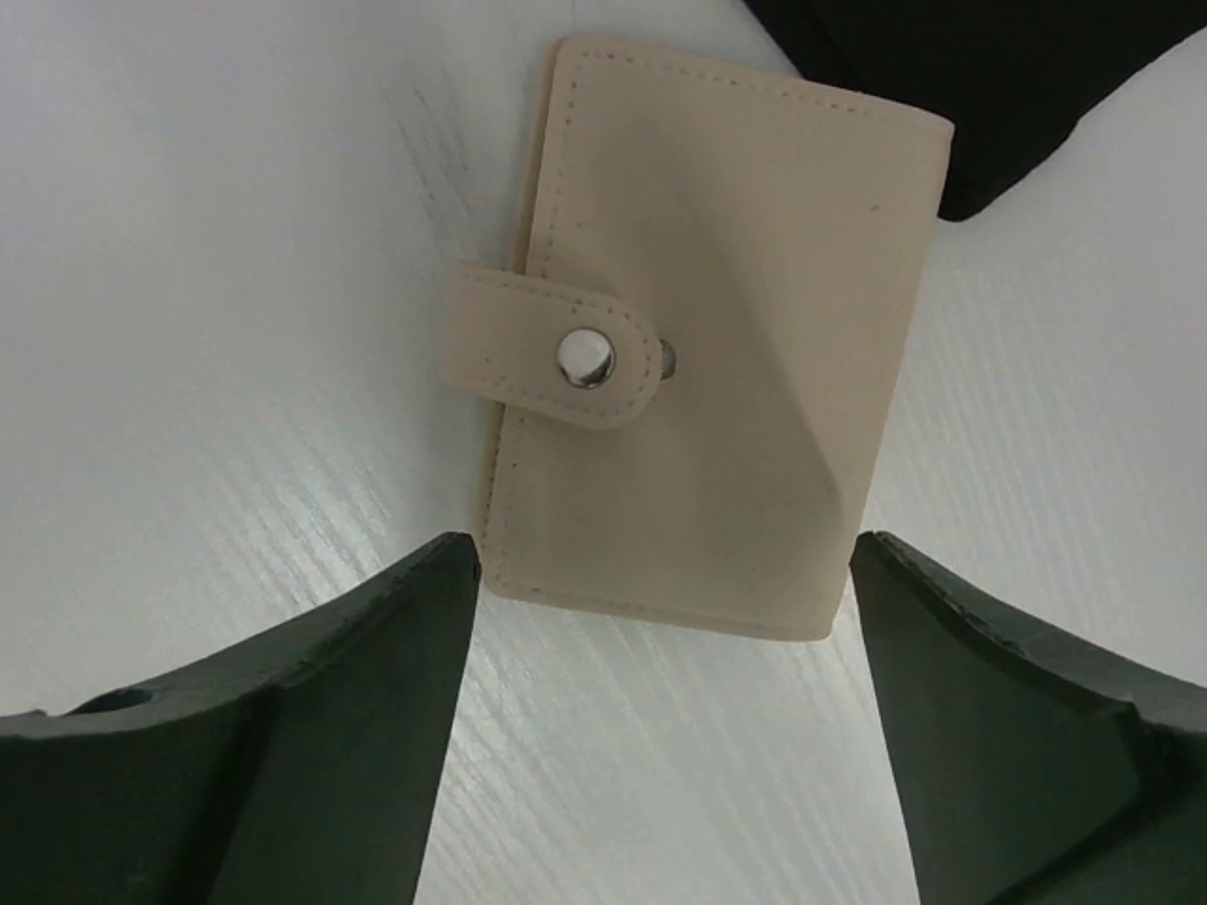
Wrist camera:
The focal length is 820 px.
The tan card holder measures 3.3 inches across.
